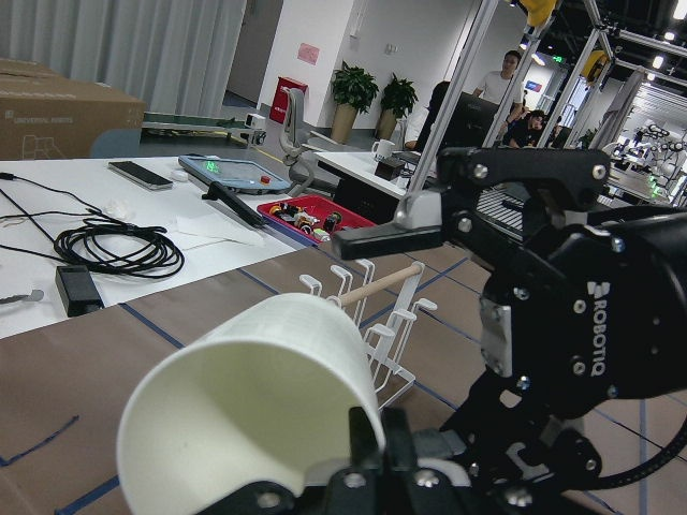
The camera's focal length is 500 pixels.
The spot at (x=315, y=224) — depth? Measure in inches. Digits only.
53.1

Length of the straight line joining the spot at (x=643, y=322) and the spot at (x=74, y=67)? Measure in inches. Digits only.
158.8

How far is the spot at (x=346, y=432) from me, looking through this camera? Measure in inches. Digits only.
7.5

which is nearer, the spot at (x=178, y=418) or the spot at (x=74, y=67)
spot at (x=178, y=418)

